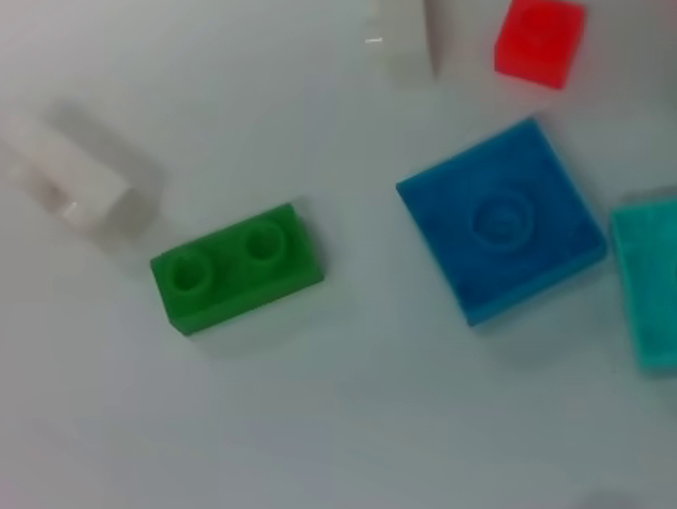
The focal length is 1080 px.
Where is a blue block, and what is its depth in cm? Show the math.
Position in the image: (502, 215)
Edge pixels: (434, 256), (572, 183)
Size in pixels = sqrt((572 - 434)^2 + (256 - 183)^2) = 156 px
Real size ≈ 3.2 cm
Distance from the camera = focal length * real size / size in pixels = 1080 * 3.2 / 156 = 22.2 cm
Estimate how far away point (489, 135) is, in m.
0.236
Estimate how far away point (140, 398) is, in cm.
22.3
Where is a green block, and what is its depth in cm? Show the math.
Position in the image: (222, 275)
Edge pixels: (163, 299), (311, 240)
Size in pixels = sqrt((311 - 163)^2 + (299 - 240)^2) = 159 px
Real size ≈ 3.2 cm
Distance from the camera = focal length * real size / size in pixels = 1080 * 3.2 / 159 = 21.7 cm
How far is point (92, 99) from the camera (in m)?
0.246
